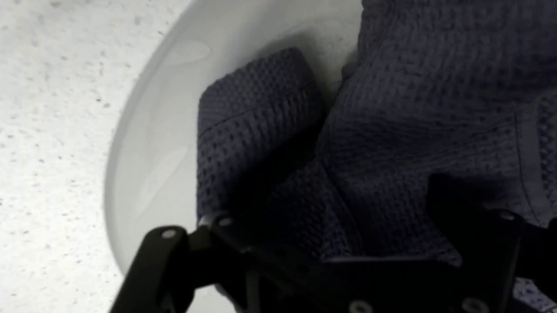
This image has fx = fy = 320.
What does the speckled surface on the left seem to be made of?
Stone or a stone-like material
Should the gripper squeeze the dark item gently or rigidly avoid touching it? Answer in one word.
Gently
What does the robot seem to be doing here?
Handling a cloth on a plate or bowl
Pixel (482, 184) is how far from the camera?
Roughly 13.1 cm from the viewpoint.
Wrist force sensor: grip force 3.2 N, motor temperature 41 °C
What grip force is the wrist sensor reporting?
The wrist sensor reports a grip force of 3.2 N.
